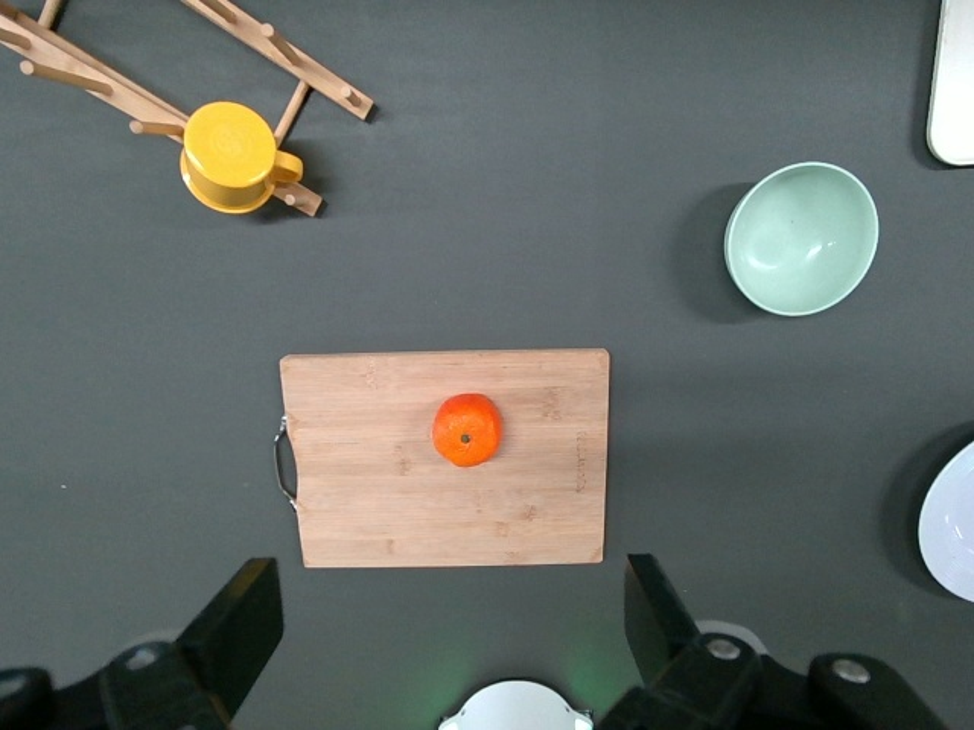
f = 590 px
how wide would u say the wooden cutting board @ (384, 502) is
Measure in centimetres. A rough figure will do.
around 33 centimetres

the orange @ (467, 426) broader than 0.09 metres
nope

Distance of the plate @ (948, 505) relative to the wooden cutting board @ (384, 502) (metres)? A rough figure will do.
around 0.62 metres

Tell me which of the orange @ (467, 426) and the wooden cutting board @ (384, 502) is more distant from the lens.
the wooden cutting board

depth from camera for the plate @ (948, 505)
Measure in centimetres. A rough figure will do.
around 64 centimetres

